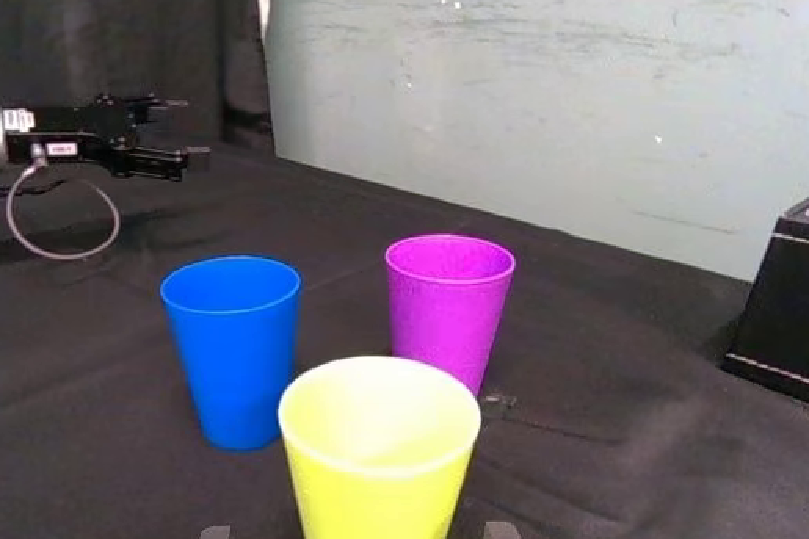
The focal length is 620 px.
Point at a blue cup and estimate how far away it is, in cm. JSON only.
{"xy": [235, 365], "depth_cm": 27.4}
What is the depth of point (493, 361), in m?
0.377
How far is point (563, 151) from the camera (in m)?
0.816
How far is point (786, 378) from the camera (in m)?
0.338
